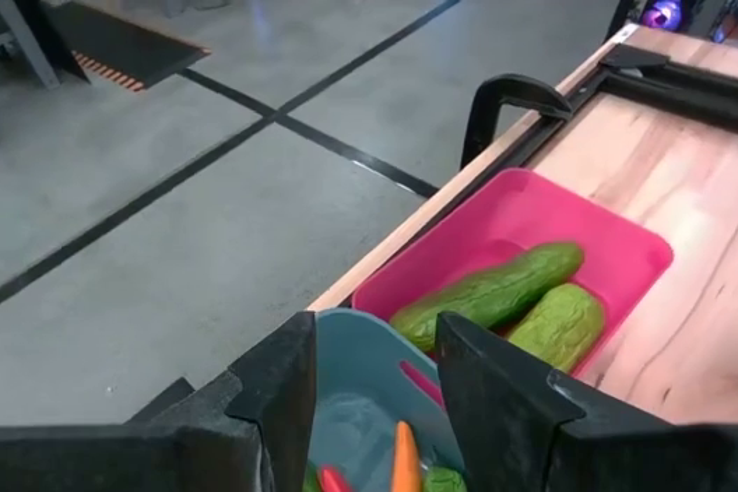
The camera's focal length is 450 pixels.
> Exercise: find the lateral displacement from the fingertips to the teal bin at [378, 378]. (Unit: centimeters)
1.6 right
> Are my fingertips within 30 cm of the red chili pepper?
Yes.
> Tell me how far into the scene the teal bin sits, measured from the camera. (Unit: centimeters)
27.4
